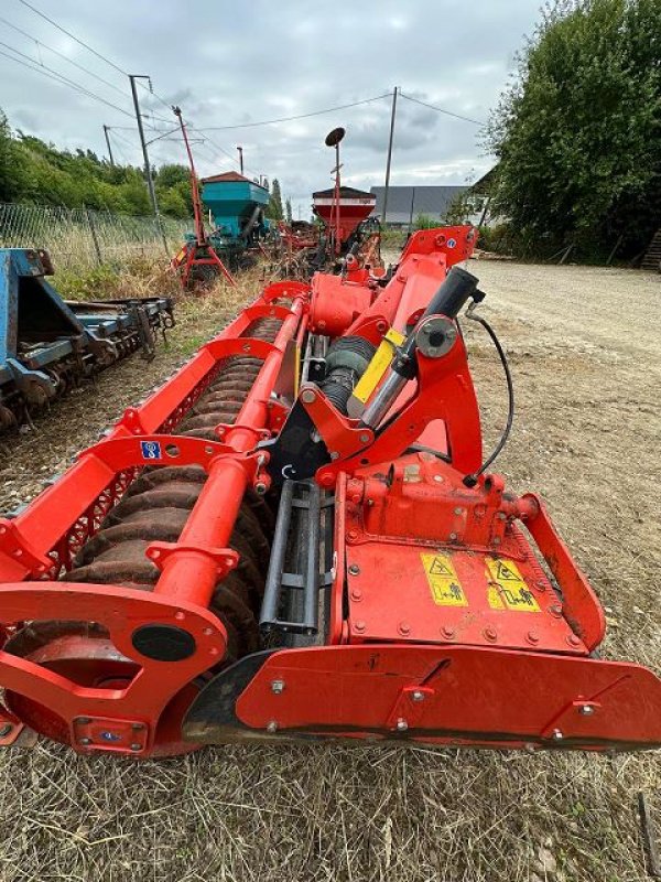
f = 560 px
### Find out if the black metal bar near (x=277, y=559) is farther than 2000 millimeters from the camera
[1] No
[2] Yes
[1] No

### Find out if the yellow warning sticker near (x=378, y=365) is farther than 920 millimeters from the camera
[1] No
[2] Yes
[2] Yes

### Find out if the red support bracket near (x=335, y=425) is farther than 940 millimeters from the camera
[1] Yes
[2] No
[1] Yes

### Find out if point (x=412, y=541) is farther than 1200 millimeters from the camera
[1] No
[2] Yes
[2] Yes

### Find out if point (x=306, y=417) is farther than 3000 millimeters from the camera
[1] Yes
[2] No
[2] No

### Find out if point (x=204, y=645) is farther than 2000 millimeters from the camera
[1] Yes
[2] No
[2] No

